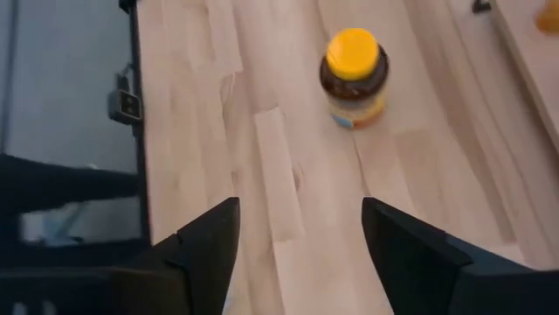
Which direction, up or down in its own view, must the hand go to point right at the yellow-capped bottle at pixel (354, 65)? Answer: up
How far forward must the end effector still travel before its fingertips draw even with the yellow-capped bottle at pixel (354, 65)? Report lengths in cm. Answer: 17.6
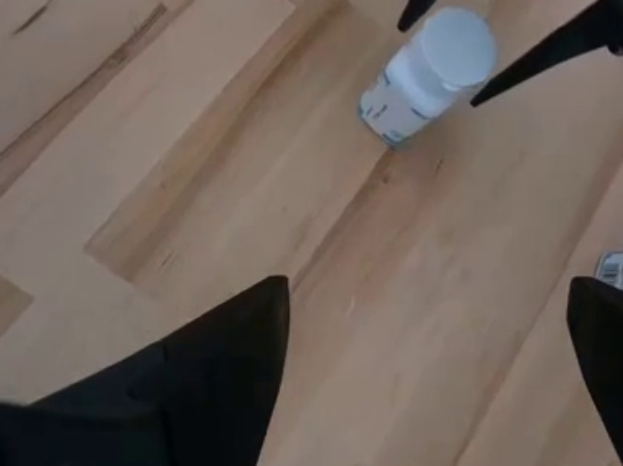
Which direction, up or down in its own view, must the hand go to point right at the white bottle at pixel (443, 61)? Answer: up
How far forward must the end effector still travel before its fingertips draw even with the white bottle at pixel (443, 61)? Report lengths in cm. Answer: 15.4
